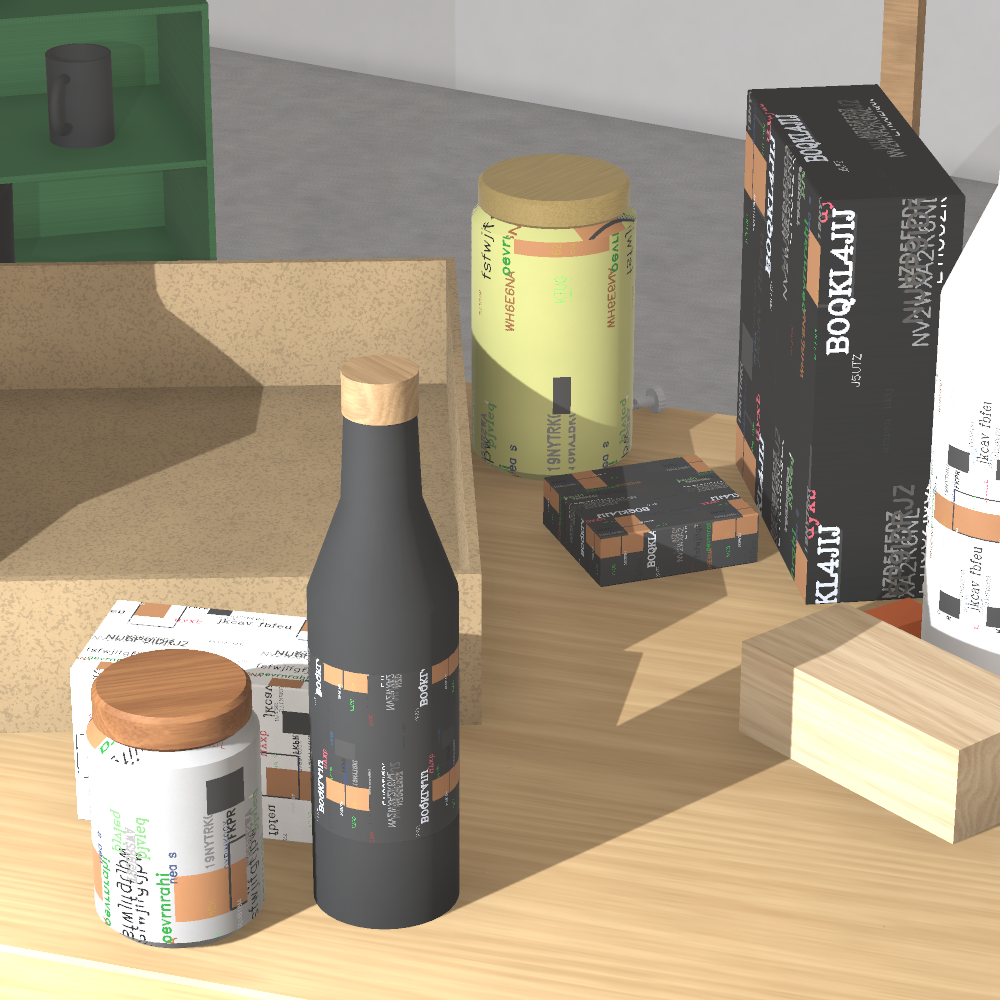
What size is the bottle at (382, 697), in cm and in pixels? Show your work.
Actual size ≈ 23.5 cm
Opposite edges: (381, 355), (384, 928)
Apparent size = √((384 − 381)² + (928 − 355)²) = 573 px
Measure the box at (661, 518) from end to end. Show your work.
Actual size ≈ 9.8 cm
Opposite edges: (554, 534), (748, 506)
Apparent size = √((748 − 554)² + (534 − 506)²) = 196 px
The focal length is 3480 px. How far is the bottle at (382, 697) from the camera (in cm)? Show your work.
Depth = focal length × actual size ÷ apparent size = 3480 × 23.5 ÷ 573 = 142.7 cm
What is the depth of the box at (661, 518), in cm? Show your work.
Depth = focal length × actual size ÷ apparent size = 3480 × 9.8 ÷ 196 = 174.0 cm
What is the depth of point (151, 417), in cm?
187.4
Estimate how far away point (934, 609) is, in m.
1.58
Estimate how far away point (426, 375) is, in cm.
191.7
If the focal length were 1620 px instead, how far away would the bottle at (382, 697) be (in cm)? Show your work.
Depth = focal length × actual size ÷ apparent size = 1620 × 23.5 ÷ 573 = 66.4 cm
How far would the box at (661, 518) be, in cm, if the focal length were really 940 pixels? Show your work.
Depth = focal length × actual size ÷ apparent size = 940 × 9.8 ÷ 196 = 47.0 cm
